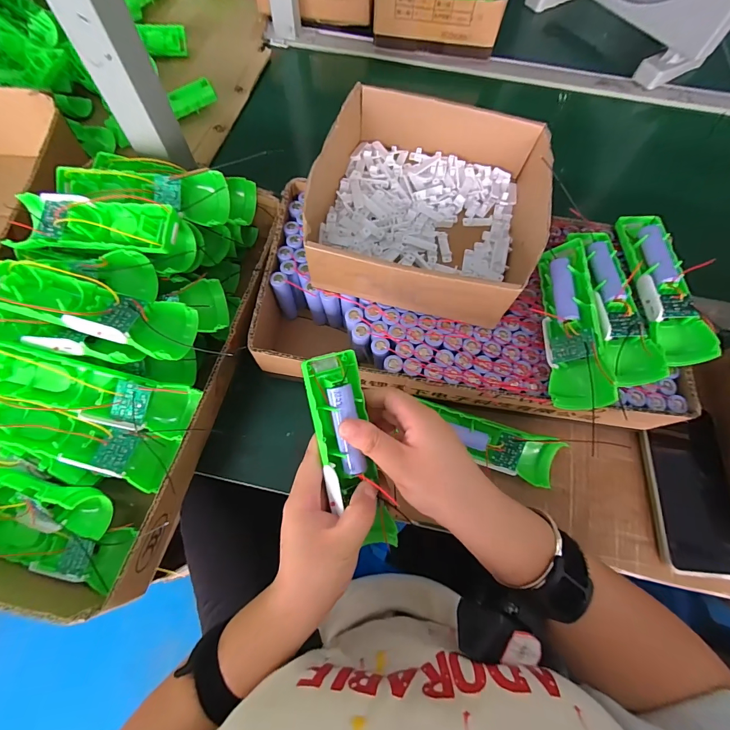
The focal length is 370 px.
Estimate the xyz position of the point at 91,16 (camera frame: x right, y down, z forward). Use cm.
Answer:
(-21.5, -27.4, 28.8)

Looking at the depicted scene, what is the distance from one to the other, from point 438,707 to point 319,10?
93.1cm

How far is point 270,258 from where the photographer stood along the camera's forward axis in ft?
1.241

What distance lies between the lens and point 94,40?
300 millimetres

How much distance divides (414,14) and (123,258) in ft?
2.012

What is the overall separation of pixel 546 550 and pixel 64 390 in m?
0.393

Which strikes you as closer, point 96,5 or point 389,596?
point 96,5

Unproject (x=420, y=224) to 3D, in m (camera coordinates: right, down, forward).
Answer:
(0.058, -0.147, 0.381)

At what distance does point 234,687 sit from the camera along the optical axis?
238mm

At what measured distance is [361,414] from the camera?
0.916 ft

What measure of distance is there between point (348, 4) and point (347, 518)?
0.818 metres

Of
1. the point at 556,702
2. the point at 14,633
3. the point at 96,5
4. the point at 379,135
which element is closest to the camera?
the point at 556,702

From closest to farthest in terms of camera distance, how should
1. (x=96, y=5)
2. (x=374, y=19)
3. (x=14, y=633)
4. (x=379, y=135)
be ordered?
(x=96, y=5)
(x=379, y=135)
(x=374, y=19)
(x=14, y=633)

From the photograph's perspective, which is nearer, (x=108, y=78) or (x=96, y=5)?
(x=96, y=5)

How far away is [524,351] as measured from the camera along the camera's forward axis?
0.355m

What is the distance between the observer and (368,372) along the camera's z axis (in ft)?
1.128

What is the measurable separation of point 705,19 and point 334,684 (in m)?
0.955

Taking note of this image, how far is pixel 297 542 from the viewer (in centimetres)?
25.4

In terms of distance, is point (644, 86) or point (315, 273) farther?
point (644, 86)

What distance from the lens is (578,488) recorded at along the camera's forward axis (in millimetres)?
378

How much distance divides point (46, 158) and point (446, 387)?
517 millimetres

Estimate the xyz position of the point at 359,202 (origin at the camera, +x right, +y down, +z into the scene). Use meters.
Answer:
(-0.006, -0.168, 0.378)

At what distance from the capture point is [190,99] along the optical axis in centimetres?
55.2
